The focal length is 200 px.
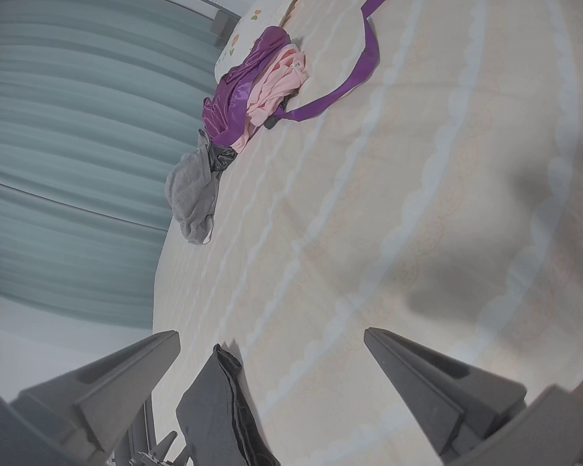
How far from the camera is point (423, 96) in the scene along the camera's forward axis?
130 millimetres

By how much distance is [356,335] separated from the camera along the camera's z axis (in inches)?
5.40

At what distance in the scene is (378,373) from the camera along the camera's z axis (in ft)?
0.379

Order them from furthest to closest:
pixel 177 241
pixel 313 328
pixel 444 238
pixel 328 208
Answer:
pixel 177 241
pixel 328 208
pixel 313 328
pixel 444 238

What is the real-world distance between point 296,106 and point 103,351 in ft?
9.693

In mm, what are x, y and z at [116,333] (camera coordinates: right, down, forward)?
(-2143, 1273, 1807)

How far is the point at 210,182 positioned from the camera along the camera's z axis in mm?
483

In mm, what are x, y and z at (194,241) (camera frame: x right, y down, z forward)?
(-226, 20, 444)

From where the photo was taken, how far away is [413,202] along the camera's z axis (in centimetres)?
12.9

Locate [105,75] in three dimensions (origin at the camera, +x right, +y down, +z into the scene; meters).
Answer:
(-1.200, -1.068, 0.793)

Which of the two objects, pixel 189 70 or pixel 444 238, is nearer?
pixel 444 238

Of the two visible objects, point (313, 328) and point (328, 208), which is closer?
point (313, 328)

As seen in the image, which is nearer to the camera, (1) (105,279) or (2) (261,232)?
(2) (261,232)

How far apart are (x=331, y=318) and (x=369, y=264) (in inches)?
2.08

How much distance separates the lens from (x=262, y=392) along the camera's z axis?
0.634 feet

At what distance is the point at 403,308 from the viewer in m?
0.118

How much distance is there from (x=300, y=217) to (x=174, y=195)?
0.390 meters

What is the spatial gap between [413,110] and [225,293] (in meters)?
0.338

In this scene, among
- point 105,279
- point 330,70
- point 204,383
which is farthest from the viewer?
point 105,279

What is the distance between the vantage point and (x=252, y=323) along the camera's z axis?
0.787 ft

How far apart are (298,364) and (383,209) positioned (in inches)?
5.98

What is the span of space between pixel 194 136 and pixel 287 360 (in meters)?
1.594

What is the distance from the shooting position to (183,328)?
47.3 cm
